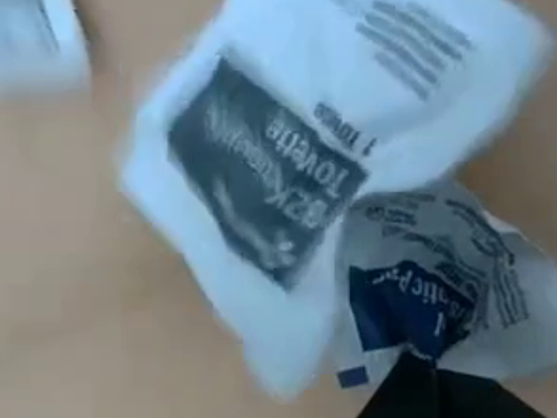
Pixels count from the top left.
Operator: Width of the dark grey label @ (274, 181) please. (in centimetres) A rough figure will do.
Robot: 3 cm
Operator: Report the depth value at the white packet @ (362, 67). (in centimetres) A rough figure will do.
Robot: 8 cm
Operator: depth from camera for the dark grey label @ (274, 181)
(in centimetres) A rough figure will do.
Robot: 9 cm
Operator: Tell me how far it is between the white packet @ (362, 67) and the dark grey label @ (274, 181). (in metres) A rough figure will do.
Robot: 0.02 m
